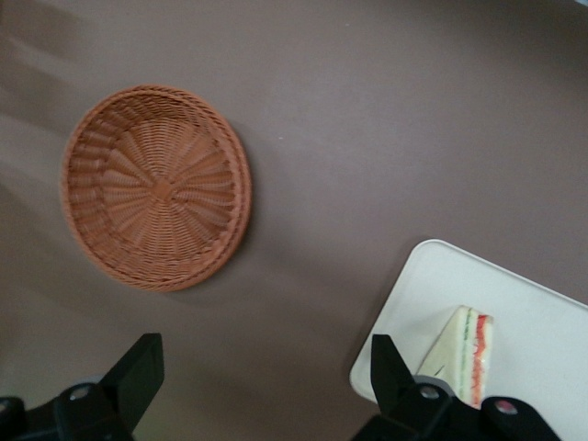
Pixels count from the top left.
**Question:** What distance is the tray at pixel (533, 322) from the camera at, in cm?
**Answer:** Around 50.6 cm

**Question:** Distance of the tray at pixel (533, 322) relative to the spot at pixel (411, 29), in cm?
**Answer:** Around 44.6 cm

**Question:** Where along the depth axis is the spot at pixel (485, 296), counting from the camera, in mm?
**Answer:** Around 511 mm

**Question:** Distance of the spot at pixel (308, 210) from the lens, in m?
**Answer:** Around 0.533 m

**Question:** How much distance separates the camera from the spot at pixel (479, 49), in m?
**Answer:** Around 0.479 m

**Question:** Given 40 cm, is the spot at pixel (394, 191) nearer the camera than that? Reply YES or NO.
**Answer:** NO

